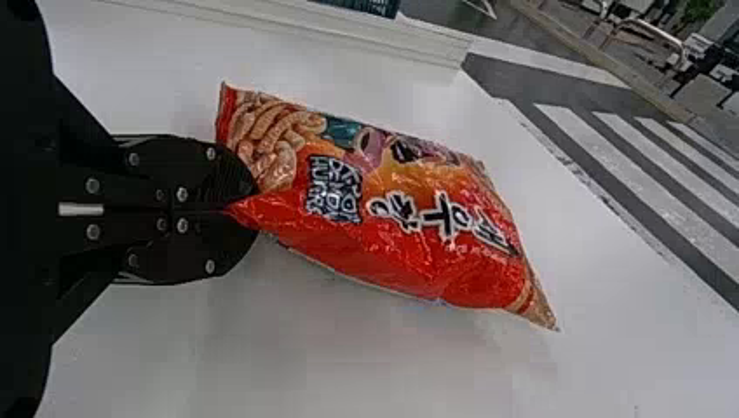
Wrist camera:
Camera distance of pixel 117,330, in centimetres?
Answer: I'd say 16.7 centimetres.
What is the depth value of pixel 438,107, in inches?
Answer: Pixel 438,107 sits about 18.3 inches away.
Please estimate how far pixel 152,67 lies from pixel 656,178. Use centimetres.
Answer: Estimated: 358.8 centimetres.
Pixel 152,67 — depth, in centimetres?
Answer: 31.2 centimetres or so.
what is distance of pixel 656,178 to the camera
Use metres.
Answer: 2.970 metres.
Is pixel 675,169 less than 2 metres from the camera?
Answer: no
